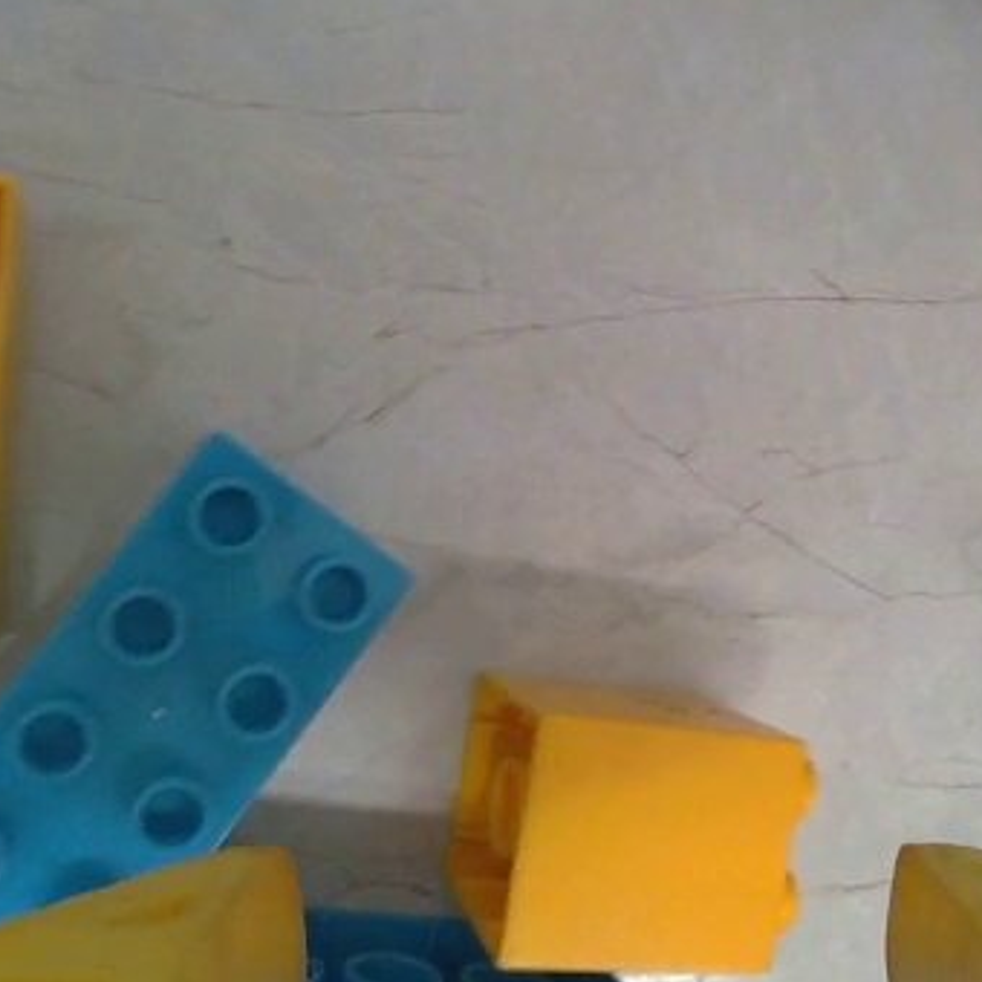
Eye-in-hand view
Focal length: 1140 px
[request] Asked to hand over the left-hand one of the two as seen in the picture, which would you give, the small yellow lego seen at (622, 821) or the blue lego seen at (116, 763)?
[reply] The blue lego
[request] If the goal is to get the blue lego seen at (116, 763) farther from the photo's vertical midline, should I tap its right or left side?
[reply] Right
